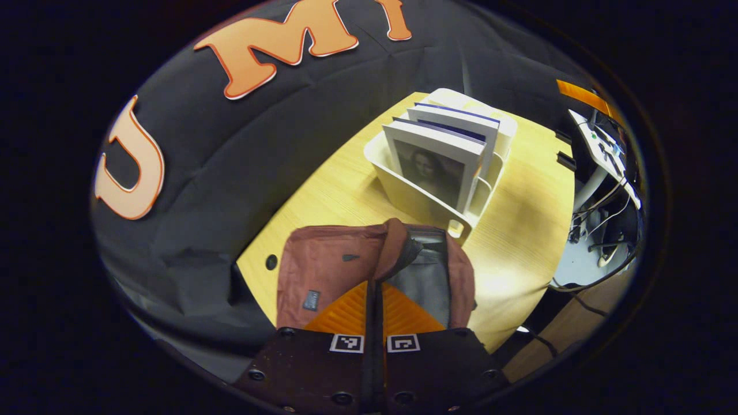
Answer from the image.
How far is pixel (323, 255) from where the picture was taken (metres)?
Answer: About 0.350 metres from the camera.
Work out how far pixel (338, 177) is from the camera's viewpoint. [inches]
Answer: Close to 21.8 inches.
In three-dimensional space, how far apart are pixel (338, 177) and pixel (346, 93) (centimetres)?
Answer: Straight line: 29.9 centimetres.
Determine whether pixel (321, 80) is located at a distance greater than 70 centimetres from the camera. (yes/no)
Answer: No.
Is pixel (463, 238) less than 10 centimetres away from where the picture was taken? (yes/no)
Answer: No.
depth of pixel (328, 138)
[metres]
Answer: 0.520 metres, roughly.
